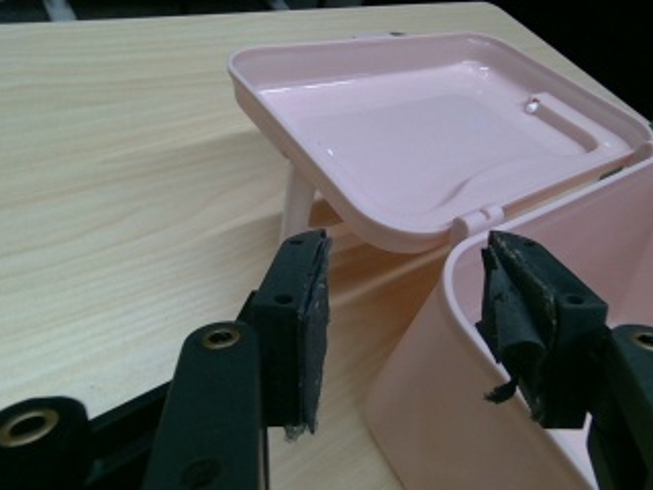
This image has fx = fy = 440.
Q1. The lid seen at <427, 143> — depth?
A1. The depth is 251 millimetres.

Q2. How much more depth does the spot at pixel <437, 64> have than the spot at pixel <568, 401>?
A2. 244 millimetres.

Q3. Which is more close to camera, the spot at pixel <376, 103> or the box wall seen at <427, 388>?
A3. Pretty sure it's the box wall seen at <427, 388>.

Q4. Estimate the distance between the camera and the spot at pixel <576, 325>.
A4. Looks like 70 millimetres.

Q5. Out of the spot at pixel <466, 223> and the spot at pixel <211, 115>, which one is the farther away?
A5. The spot at pixel <211, 115> is the more distant one.

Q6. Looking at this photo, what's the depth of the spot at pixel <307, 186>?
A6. It's about 219 millimetres away.

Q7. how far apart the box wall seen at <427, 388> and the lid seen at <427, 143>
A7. Estimated: 140 millimetres.

